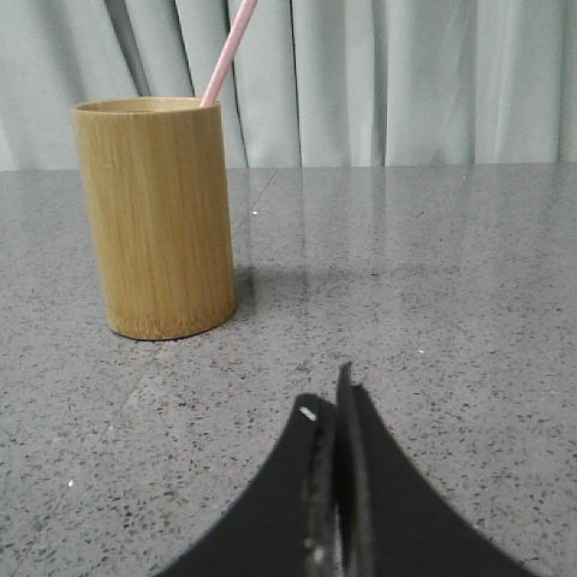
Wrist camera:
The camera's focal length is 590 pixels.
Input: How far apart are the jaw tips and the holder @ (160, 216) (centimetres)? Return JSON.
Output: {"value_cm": 23.2}
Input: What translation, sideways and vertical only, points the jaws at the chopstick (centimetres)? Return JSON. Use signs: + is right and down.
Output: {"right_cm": -5.6, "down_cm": -7.1}
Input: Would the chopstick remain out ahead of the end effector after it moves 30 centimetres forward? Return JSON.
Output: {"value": false}
